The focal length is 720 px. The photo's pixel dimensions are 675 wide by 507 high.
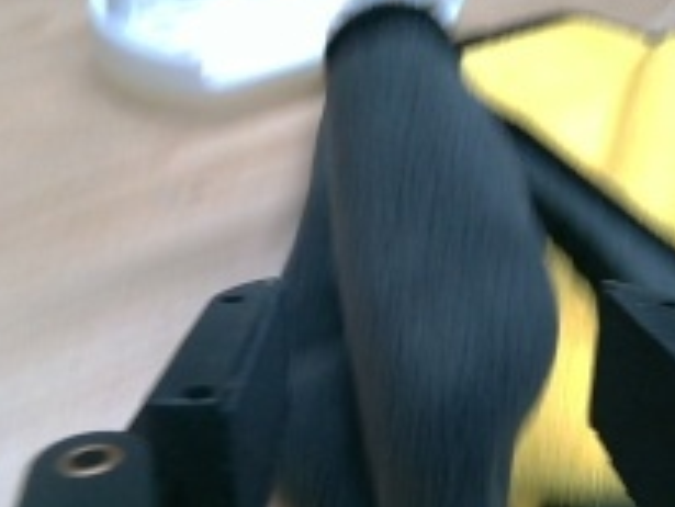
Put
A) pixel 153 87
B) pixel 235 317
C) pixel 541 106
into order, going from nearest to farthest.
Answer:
pixel 235 317 → pixel 153 87 → pixel 541 106

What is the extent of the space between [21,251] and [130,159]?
1.97 inches

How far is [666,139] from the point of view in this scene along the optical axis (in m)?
0.272

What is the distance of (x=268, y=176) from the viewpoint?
0.797 ft

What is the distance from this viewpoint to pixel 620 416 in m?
0.090

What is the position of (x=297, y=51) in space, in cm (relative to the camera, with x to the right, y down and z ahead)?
(-1.4, -7.5, 27.2)

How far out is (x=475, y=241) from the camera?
0.142 meters

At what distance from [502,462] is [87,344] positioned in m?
0.111

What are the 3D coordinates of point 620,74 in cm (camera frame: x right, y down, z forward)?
(12.5, -7.9, 31.4)

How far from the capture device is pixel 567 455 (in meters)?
0.167

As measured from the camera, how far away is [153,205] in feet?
0.738

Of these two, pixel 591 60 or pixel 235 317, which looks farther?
pixel 591 60

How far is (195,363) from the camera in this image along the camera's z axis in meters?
0.077

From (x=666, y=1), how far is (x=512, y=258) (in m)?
0.330

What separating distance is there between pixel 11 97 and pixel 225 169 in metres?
0.079

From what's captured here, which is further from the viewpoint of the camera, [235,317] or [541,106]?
[541,106]

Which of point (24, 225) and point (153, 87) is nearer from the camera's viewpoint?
point (24, 225)

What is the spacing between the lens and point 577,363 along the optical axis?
18.9 centimetres

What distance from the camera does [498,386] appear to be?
129 millimetres

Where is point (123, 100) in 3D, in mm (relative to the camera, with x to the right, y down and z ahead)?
(-75, -54, 259)

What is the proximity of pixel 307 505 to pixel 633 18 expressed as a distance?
1.075ft

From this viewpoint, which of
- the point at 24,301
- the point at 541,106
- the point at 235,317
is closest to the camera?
the point at 235,317

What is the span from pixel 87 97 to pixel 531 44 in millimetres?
192
